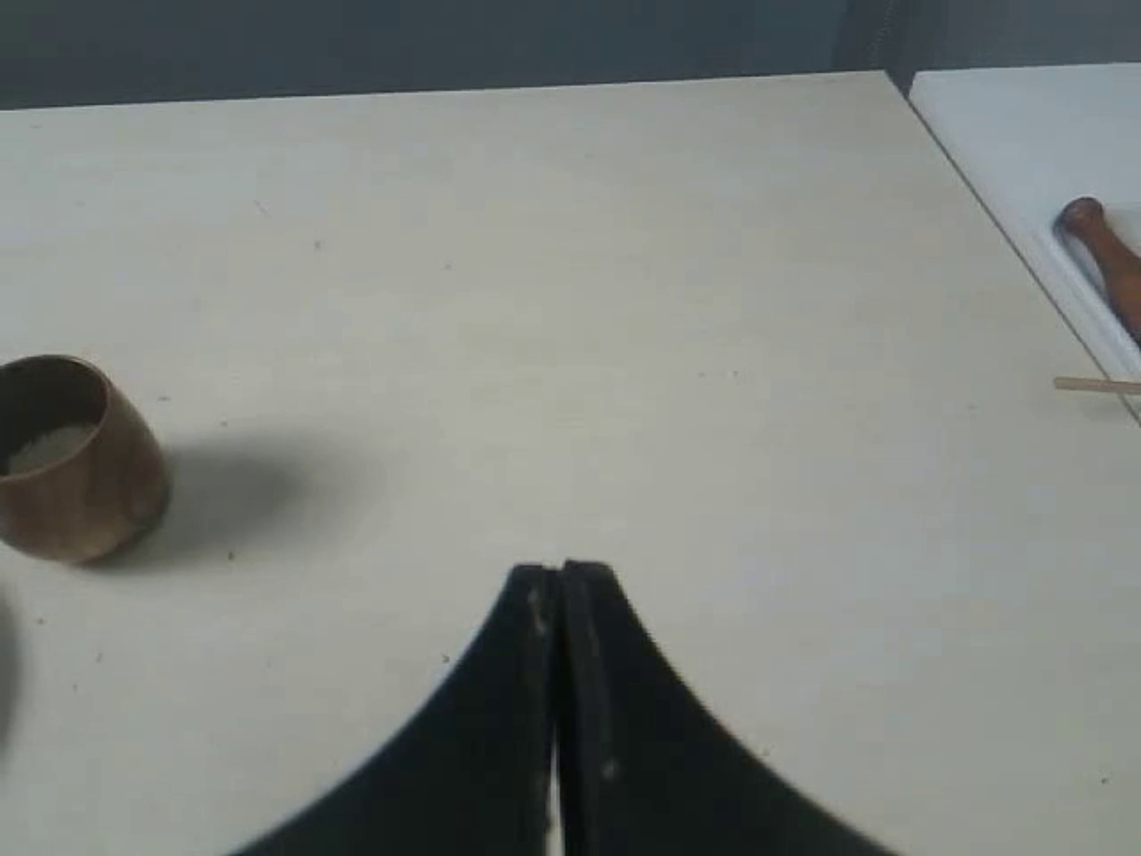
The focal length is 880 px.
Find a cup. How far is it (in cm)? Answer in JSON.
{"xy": [73, 462], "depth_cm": 35.2}
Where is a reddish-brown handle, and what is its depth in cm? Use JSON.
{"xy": [1104, 254], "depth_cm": 53.2}
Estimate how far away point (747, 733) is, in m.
0.36
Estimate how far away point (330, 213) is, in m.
0.58
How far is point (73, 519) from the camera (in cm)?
36.7
